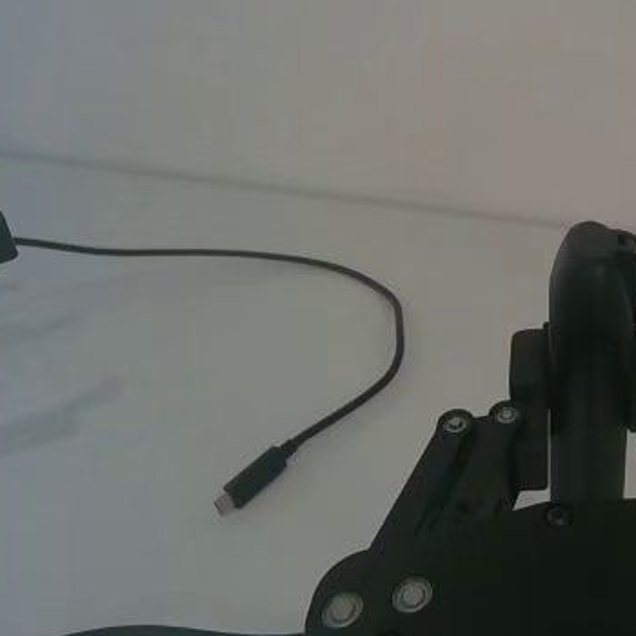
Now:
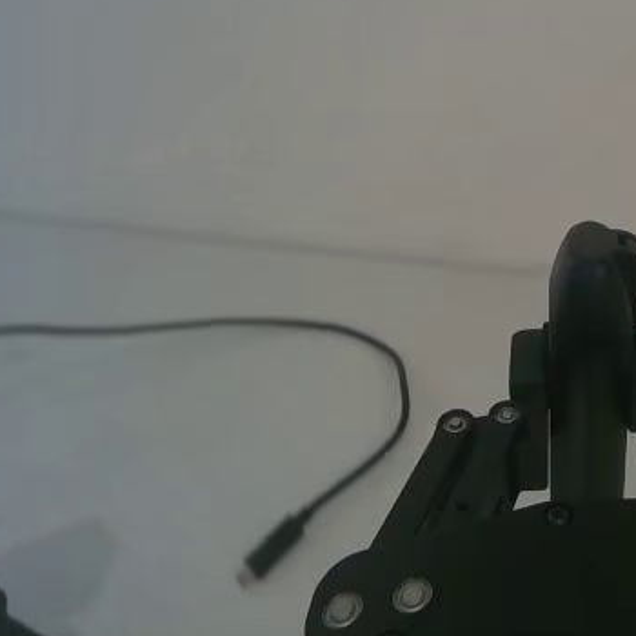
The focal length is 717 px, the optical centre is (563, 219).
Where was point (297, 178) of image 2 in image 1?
[297, 116]
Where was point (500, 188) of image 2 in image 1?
[507, 135]
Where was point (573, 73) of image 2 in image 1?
[589, 17]
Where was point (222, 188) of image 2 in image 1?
[220, 122]
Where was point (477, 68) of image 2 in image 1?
[489, 7]
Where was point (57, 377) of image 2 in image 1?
[40, 298]
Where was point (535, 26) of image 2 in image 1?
out of view
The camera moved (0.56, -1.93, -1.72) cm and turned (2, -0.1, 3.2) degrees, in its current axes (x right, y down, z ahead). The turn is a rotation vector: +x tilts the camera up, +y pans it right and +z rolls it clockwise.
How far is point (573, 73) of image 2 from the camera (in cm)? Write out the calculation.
Same point in image 1: (589, 17)
Lens distortion: small
With the camera's turn undone = (589, 17) rotated by (-2, 0.1, -3.2) degrees = (579, 43)
Parallax in y = 43 - 73 = -30 px
Pixels from centre = 43 - 219 = -176 px
Depth = (focal length · move down - pixels from centre · move ahead) / parallax = (717 · (-1.93) - (-176) · (-1.72)) / (-30) = (-1383.81 - 302.72) / (-30) = -1686.53 / (-30) = 56.2 cm
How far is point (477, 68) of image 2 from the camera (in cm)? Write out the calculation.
Same point in image 1: (489, 7)
Lens distortion: small
With the camera's turn undone = (489, 7) rotated by (-2, 0.1, -3.2) degrees = (480, 38)
Parallax in y = 38 - 68 = -30 px
Pixels from centre = 38 - 219 = -181 px
Depth = (focal length · move down - pixels from centre · move ahead) / parallax = (717 · (-1.93) - (-181) · (-1.72)) / (-30) = (-1383.81 - 311.32) / (-30) = -1695.13 / (-30) = 56.5 cm
